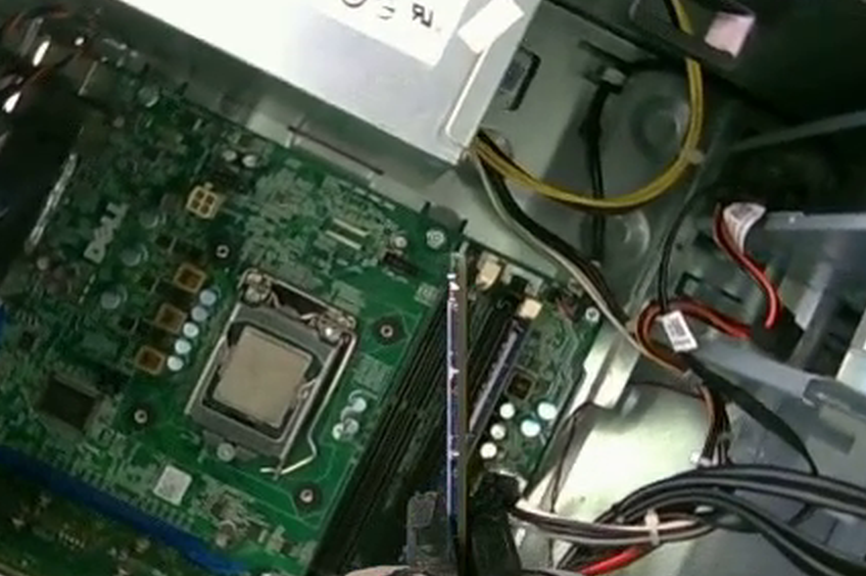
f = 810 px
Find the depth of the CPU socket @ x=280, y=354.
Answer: 32.5 cm or so.
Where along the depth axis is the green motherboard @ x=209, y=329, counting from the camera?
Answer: That's 32.9 cm.
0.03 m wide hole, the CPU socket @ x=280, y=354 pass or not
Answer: nope
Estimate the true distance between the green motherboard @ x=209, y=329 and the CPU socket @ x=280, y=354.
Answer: The distance is about 3.1 cm.
